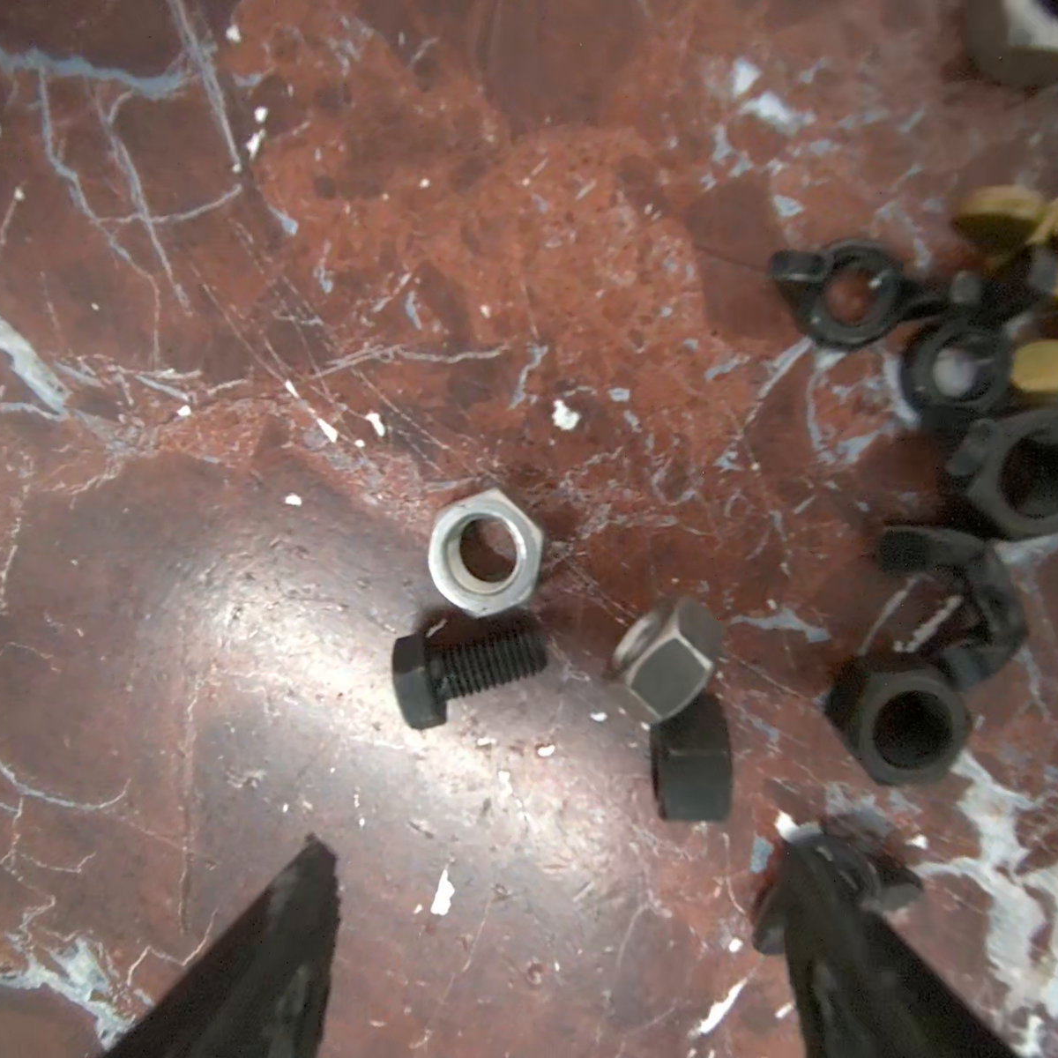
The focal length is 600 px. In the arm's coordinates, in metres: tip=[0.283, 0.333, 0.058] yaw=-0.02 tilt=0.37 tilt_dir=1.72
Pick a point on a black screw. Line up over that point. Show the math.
Black screw: pixel (440, 674)
Where the gripper would land: (558, 738)
Offset right in the picture ≈ -0.024 m
Offset up in the picture ≈ 0.019 m
Picture right, in the arm's axes = (cos(yaw), sin(yaw)) = (cos(-0.02), sin(-0.02)) = (1.000, -0.020)
Picture up, in the arm's axes = (-sin(yaw), cos(yaw)) = (0.020, 1.000)
Move = offset right × picture right + offset up × picture up = -0.024 × (1.000, -0.020) + 0.019 × (0.020, 1.000) = (-0.024, 0.019) m
Target = tip + move = (0.283, 0.333) + (-0.024, 0.019) = (0.259, 0.352) m
Distance to move = √((-0.024)² + 0.019²) = 0.031 m
Lined up already (within 0.02 m)? 0.031 ≥ 0.02, so no
